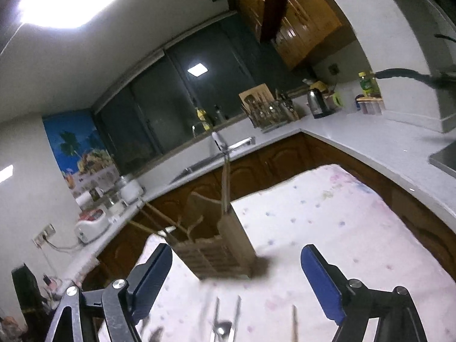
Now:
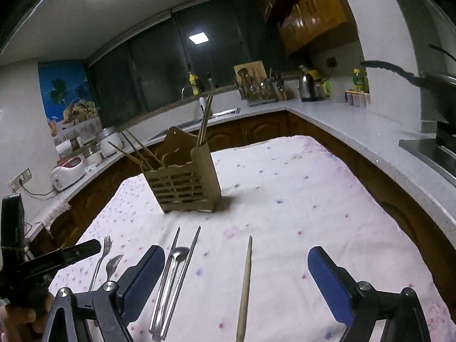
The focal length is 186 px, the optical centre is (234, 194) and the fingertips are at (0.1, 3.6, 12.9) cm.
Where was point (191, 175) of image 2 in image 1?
[221, 248]
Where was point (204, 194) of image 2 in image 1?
[239, 263]
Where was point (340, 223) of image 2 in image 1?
[383, 276]
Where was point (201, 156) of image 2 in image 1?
[229, 226]
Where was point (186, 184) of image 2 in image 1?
[218, 256]
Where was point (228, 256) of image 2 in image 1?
[272, 329]
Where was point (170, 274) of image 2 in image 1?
out of view
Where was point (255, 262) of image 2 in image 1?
[301, 334]
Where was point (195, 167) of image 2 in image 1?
[224, 240]
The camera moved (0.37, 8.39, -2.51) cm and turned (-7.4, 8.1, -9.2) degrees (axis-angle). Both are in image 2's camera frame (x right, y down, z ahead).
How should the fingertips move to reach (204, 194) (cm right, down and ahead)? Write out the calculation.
In image 1: (239, 263)
Lens distortion: too large to triangulate
Depth ≈ 37.3 cm
Right of the camera = (x − centre x) × depth / focal length = (204 − 234) × 37.3 / 186 = -6.0 cm
Down from the camera = (y − centre y) × depth / focal length = (194 − 194) × 37.3 / 186 = 0.0 cm
From the fingertips = (right, down, depth) − fingertips = (-6.0, 0.0, 37.3) − (0.1, 3.6, 12.9) = (-6.1, -3.6, 24.4) cm
Would the fingertips close on that exact spot? no
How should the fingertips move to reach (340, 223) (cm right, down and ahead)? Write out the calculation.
In image 1: (383, 276)
Lens distortion: too large to triangulate
Depth ≈ 26.3 cm
Right of the camera ≈ 17.1 cm
Down from the camera ≈ 4.7 cm
From the fingertips = (right, down, depth) − fingertips = (17.1, 4.7, 26.3) − (0.1, 3.6, 12.9) = (17.0, 1.1, 13.4) cm
Would the fingertips close on that exact spot? no
